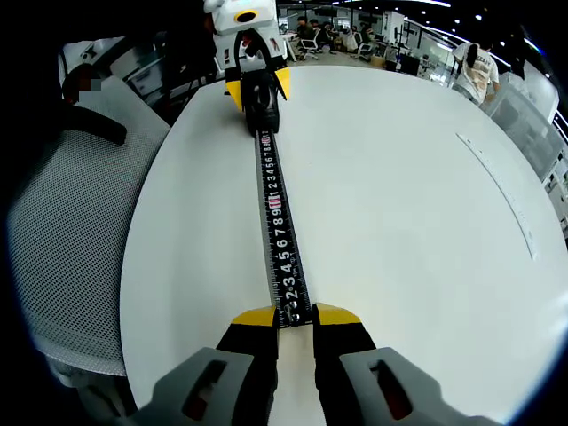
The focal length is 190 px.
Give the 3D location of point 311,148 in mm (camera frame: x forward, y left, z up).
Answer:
(221, -25, 86)

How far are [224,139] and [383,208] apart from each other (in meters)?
0.231

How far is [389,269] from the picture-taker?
13.9 cm

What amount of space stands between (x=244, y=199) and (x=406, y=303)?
7.07 inches

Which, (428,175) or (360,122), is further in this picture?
(360,122)

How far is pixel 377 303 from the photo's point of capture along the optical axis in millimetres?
125

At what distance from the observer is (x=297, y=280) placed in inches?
4.99

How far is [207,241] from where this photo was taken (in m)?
0.163

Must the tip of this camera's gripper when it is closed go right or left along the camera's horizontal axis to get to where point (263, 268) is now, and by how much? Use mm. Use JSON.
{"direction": "left", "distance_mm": 26}

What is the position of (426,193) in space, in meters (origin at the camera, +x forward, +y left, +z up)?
(0.177, -0.158, 0.030)

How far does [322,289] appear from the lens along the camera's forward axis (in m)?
0.136

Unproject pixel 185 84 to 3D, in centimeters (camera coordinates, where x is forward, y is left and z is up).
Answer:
(75.6, 60.7, 77.4)

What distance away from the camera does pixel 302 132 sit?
241 mm

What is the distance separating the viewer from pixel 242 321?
0.082m

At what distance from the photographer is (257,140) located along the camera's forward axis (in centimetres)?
21.7

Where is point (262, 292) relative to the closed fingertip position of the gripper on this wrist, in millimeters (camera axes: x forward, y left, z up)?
(12, 26, 4)

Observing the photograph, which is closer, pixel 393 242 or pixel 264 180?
pixel 393 242

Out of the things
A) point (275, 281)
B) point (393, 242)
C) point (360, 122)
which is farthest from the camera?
point (360, 122)

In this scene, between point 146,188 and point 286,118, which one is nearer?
point 146,188

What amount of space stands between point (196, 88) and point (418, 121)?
3.579 feet

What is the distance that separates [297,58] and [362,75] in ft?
12.903

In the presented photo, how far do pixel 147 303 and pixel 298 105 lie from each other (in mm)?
362

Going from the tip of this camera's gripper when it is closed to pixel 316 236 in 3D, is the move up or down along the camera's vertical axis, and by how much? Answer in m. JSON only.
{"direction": "up", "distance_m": 0.046}

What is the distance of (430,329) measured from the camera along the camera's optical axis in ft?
0.345

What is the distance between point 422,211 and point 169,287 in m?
0.264

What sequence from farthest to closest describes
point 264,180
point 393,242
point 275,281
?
point 264,180, point 393,242, point 275,281

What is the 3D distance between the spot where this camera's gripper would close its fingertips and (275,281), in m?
0.023
